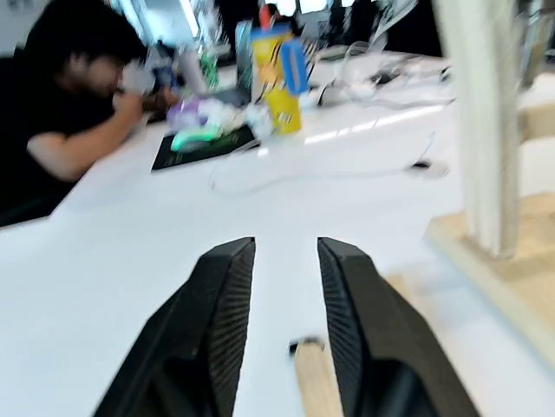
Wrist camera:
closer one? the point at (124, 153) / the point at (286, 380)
the point at (286, 380)
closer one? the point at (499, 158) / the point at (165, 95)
the point at (499, 158)
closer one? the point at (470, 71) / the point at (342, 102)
the point at (470, 71)
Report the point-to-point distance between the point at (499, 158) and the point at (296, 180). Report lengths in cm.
28.0 cm
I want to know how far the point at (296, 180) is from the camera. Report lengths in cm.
42.2 cm
